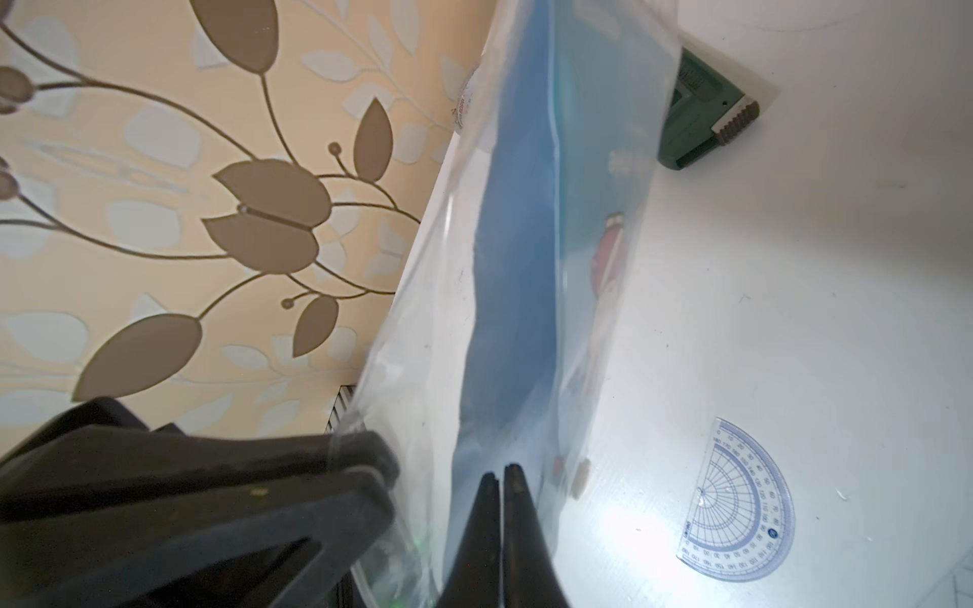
- Report the longest visible dimension of the protractor. Answer in centimetres. Leave out the unit.
= 7.8
- How far off is the protractor from whoever took this picture? Answer in centimetres. Leave out the unit.
= 20.2
